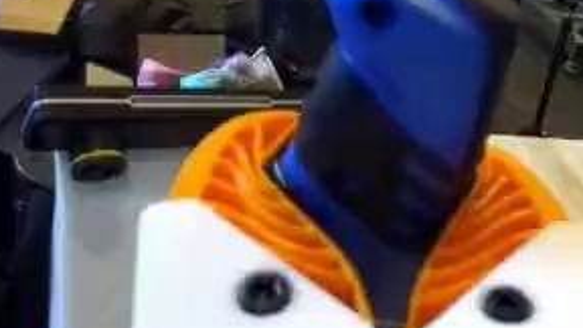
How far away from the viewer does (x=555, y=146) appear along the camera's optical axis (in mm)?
997

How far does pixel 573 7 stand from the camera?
405.2cm

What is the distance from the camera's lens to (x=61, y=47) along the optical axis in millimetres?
1375

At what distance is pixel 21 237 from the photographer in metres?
0.33

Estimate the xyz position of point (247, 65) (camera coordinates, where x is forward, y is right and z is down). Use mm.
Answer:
(1171, -67, -155)

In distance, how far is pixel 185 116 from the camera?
0.972ft

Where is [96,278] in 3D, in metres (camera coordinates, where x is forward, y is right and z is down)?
(0.291, -0.071, 0.042)

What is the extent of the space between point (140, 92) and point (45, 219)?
0.07 meters

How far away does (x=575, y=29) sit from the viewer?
383.2cm

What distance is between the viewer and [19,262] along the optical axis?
333mm

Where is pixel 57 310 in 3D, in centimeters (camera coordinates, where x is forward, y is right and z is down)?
(29.1, -8.4, 5.3)

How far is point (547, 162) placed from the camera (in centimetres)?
95.1

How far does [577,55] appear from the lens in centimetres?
376.9
